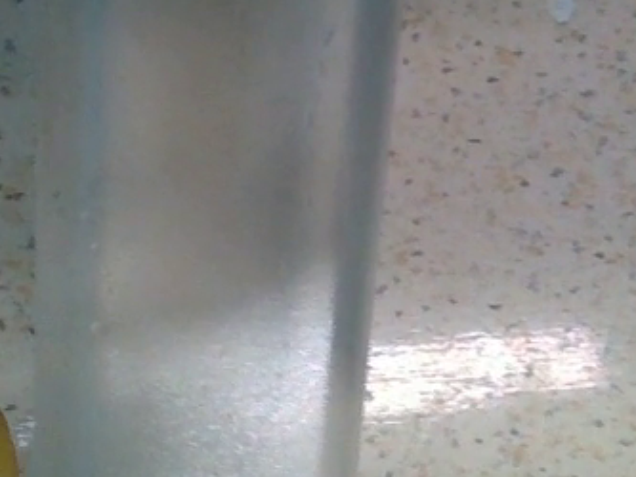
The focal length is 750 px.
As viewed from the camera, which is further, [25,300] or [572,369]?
[572,369]

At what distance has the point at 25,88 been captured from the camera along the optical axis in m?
0.154

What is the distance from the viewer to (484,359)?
19.4 cm

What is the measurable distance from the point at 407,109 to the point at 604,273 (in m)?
0.071

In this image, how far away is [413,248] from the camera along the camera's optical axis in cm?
18.1

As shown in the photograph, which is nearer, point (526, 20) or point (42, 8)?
point (42, 8)

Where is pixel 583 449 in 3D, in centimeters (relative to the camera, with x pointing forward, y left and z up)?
(20.8, -7.4, -5.8)

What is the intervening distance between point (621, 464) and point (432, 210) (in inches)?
3.83

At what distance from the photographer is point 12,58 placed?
15.2 cm

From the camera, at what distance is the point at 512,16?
0.169 metres

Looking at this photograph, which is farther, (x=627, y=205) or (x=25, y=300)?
(x=627, y=205)

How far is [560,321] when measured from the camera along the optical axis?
19.5 cm

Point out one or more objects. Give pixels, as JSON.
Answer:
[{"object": "clear bottle", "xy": [211, 102]}]

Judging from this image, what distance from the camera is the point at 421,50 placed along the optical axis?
0.168 metres

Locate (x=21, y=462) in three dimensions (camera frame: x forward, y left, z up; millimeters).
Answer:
(178, 68, -52)

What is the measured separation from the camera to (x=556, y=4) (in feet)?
0.560
